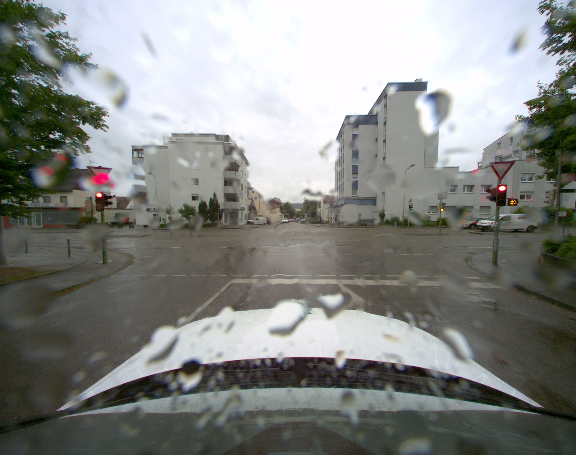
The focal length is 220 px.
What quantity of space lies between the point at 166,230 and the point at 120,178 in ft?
80.4

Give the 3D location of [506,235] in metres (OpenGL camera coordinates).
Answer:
(19.78, -0.86, -19.84)

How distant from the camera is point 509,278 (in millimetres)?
5678

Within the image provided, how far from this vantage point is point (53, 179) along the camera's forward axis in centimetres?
774

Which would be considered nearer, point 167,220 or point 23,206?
point 23,206

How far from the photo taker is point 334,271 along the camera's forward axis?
7351 millimetres

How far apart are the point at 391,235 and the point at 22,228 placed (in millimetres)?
54996

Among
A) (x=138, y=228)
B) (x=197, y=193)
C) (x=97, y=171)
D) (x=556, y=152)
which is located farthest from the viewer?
(x=197, y=193)

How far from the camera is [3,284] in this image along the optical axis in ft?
18.7

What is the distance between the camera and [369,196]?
39284 millimetres

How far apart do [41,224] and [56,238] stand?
20476 millimetres

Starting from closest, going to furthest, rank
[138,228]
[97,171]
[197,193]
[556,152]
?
[97,171] < [556,152] < [138,228] < [197,193]

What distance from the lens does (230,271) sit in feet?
24.7

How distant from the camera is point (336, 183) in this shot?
168 ft

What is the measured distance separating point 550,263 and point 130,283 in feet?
43.9

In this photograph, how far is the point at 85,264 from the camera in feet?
31.2

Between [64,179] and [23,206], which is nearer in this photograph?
[23,206]

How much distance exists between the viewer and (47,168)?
732 cm

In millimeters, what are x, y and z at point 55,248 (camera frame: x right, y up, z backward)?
(-16870, -1572, -15352)

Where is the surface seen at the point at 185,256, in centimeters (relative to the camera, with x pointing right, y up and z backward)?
(-591, -163, -1199)

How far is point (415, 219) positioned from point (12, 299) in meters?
36.2

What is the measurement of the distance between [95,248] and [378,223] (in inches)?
1295

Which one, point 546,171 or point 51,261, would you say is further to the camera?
point 546,171
